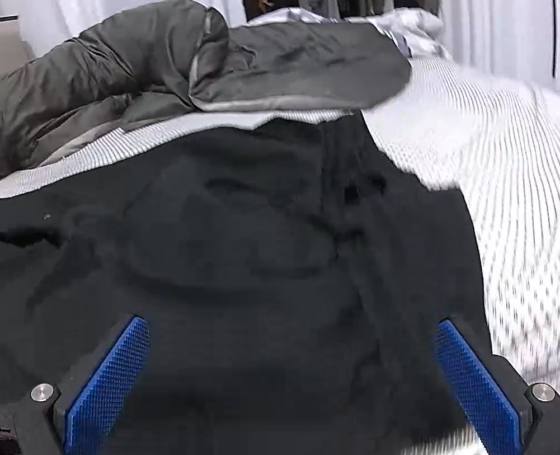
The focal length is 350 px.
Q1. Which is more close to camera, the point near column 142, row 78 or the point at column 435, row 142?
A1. It looks like the point at column 435, row 142 is nearer.

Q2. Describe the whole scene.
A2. A dark piece of fabric, possibly clothing, is spread over a white, textured surface that looks like a bed. Behind it lies a puffy grey item, with pale curtain-like fabric in the background. Two gripper fingers with blue textured pads show at the bottom corners.

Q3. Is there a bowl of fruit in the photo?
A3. No, there isn't.

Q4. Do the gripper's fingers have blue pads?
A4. Yes, both visible fingers have blue textured pads.

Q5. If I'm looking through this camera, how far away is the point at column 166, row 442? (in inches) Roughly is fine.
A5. Somewhere near 6 inches.

